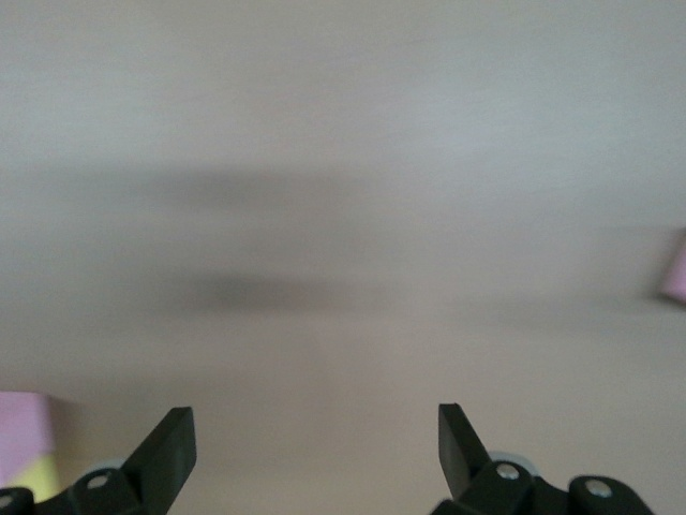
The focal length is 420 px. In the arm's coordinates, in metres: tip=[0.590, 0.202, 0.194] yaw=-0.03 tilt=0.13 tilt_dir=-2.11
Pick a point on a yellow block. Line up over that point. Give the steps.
Yellow block: pixel (39, 476)
Going straight down, the gripper lands at: (344, 277)
Offset right in the picture ≈ -0.308 m
Offset up in the picture ≈ -0.205 m
Picture right, in the arm's axes = (cos(yaw), sin(yaw)) = (cos(-0.03), sin(-0.03)) = (1.000, -0.030)
Picture up, in the arm's axes = (-sin(yaw), cos(yaw)) = (0.030, 1.000)
Move = offset right * picture right + offset up * picture up = -0.308 * (1.000, -0.030) + (-0.205) * (0.030, 1.000) = (-0.314, -0.196) m
Target = tip + move = (0.590, 0.202) + (-0.314, -0.196) = (0.276, 0.006) m
Distance to move = sqrt((-0.314)^2 + (-0.196)^2) = 0.370 m
Already lined up (within 0.02 m)? 0.370 >= 0.02, so no
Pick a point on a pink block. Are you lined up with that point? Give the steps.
Pink block: pixel (25, 413)
Going straight down, the gripper lands at: (344, 277)
Offset right in the picture ≈ -0.310 m
Offset up in the picture ≈ -0.135 m
Picture right, in the arm's axes = (cos(yaw), sin(yaw)) = (cos(-0.03), sin(-0.03)) = (1.000, -0.030)
Picture up, in the arm's axes = (-sin(yaw), cos(yaw)) = (0.030, 1.000)
Move = offset right * picture right + offset up * picture up = -0.310 * (1.000, -0.030) + (-0.135) * (0.030, 1.000) = (-0.314, -0.126) m
Target = tip + move = (0.590, 0.202) + (-0.314, -0.126) = (0.276, 0.076) m
Distance to move = sqrt((-0.314)^2 + (-0.126)^2) = 0.338 m
Lined up (within 0.02 m)? 0.338 >= 0.02, so no
